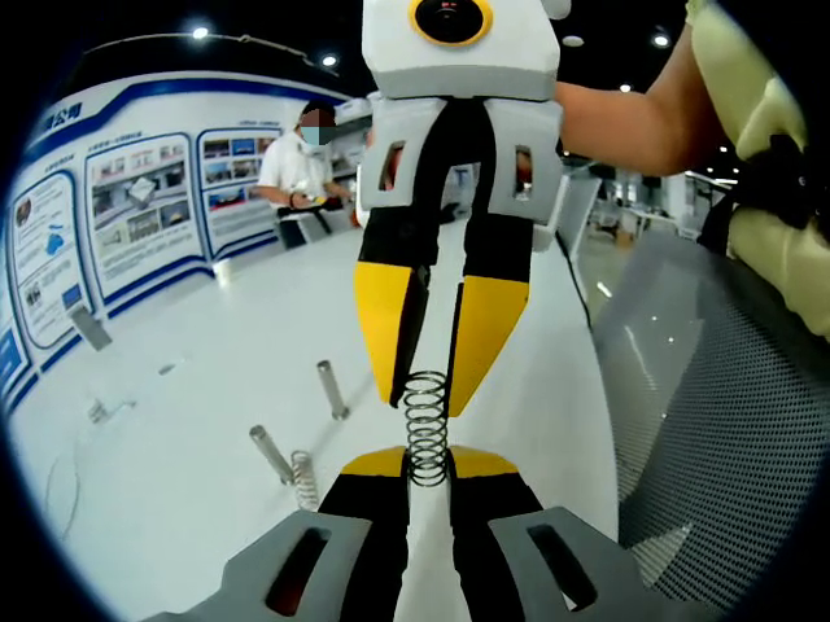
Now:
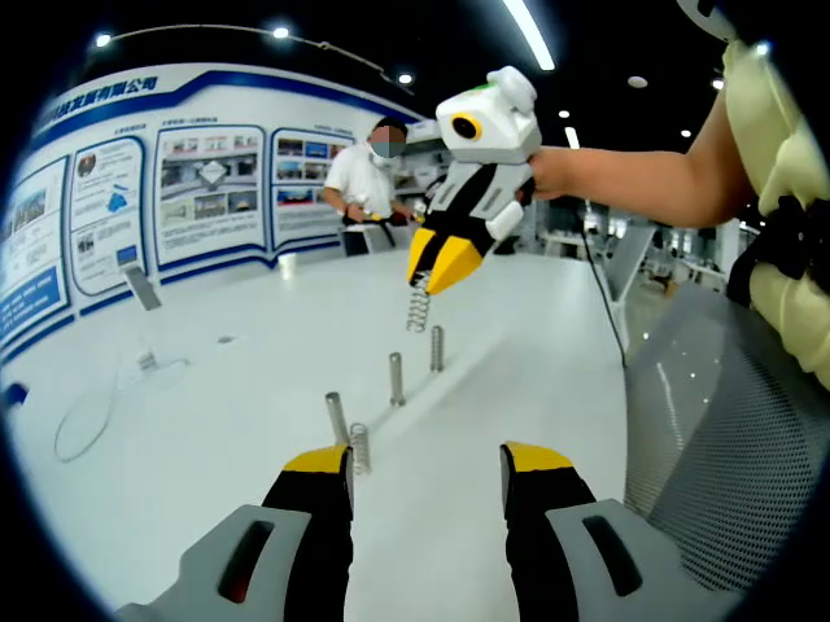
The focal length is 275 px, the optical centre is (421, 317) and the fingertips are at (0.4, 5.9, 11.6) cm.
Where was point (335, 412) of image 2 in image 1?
[265, 447]
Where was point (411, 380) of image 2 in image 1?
[353, 383]
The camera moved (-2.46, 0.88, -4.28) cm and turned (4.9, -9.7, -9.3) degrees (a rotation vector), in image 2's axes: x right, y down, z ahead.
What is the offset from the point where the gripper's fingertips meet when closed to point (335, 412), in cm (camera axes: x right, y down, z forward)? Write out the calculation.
Match in image 1: (265, 447)
Lens distortion: too large to triangulate
Estimated depth ≈ 19.7 cm
Right of the camera ≈ -6.7 cm
Down from the camera ≈ 7.4 cm
Offset = (right, down, depth) - fingertips = (-6.7, 7.4, 19.7) - (0.4, 5.9, 11.6) = (-7.1, 1.5, 8.1) cm
Between the fingers? no
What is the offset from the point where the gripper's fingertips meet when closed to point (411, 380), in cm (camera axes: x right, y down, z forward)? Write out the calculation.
Match in image 1: (353, 383)
Lens distortion: too large to triangulate
Estimated depth ≈ 32.3 cm
Right of the camera = (x - centre x) · depth / focal length = (411 - 421) · 32.3 / 275 = -1.2 cm
Down from the camera = (y - centre y) · depth / focal length = (380 - 317) · 32.3 / 275 = 7.4 cm
Offset = (right, down, depth) - fingertips = (-1.2, 7.4, 32.3) - (0.4, 5.9, 11.6) = (-1.6, 1.5, 20.7) cm
Between the fingers? no
